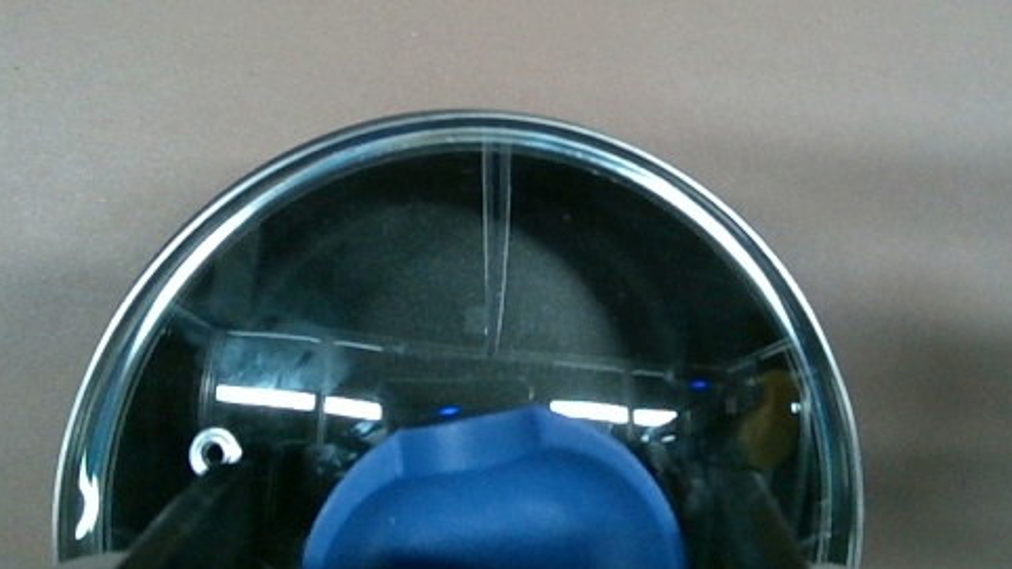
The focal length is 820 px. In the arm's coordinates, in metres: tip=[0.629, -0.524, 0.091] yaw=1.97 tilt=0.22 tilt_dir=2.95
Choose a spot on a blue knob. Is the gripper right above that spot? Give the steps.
Blue knob: pixel (486, 563)
Where the gripper would land: (484, 518)
Error right in the image ≈ -0.003 m
Error up in the image ≈ 0.004 m
Image right, in the arm's axes = (cos(yaw), sin(yaw)) = (cos(1.97), sin(1.97)) = (-0.389, 0.921)
Image up, in the arm's axes = (-sin(yaw), cos(yaw)) = (-0.921, -0.389)
Move = error right × image right + error up × image up = -0.003 × (-0.389, 0.921) + 0.004 × (-0.921, -0.389) = (-0.003, -0.004) m
Goal = tip + move = (0.629, -0.524) + (-0.003, -0.004) = (0.626, -0.528) m
Length of the move = √((-0.003)² + (-0.004)²) = 0.005 m
Lined up (within 0.02 m)? 0.005 < 0.02, so yes
